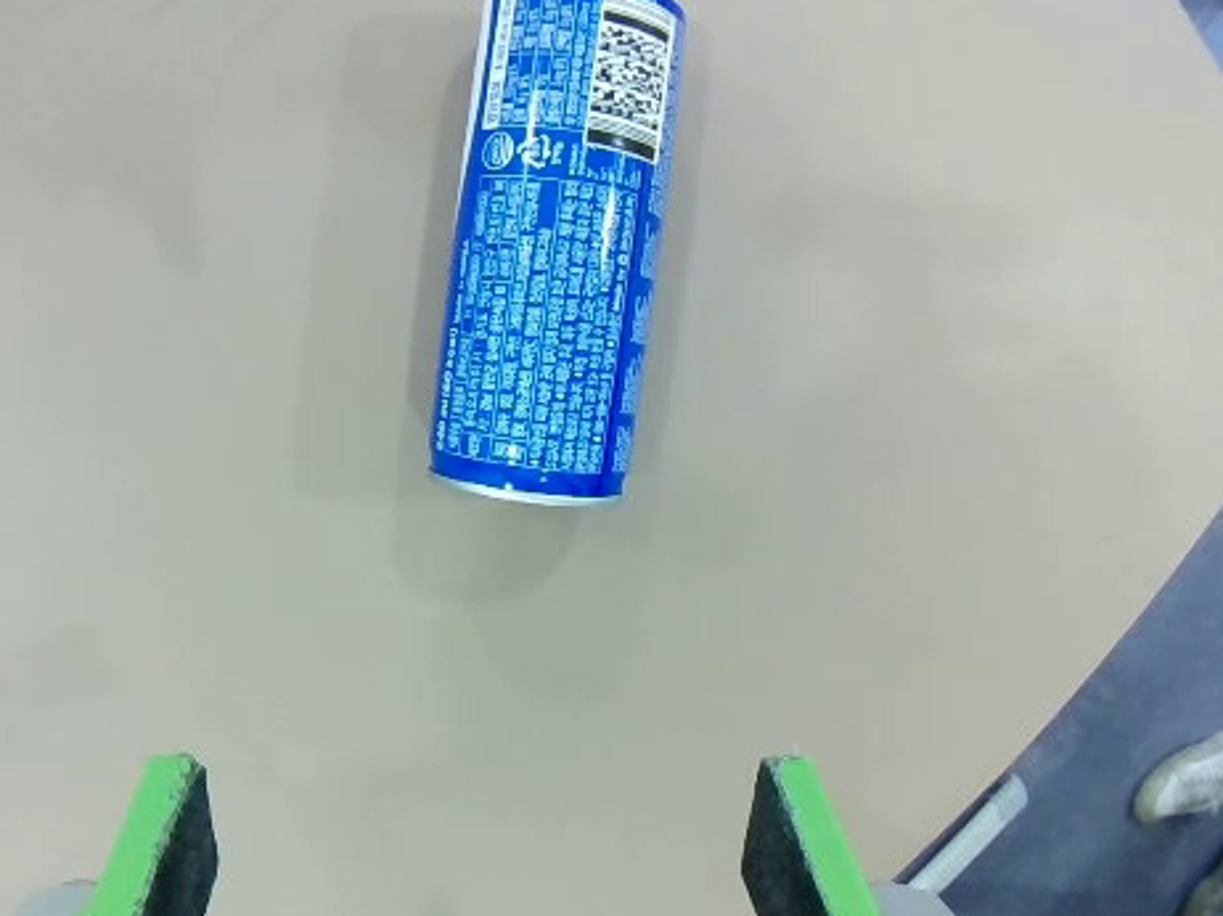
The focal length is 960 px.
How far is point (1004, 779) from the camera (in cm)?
133.9
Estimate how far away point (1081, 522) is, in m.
0.311
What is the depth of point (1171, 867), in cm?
145.6
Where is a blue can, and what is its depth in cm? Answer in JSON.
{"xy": [578, 56], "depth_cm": 20.7}
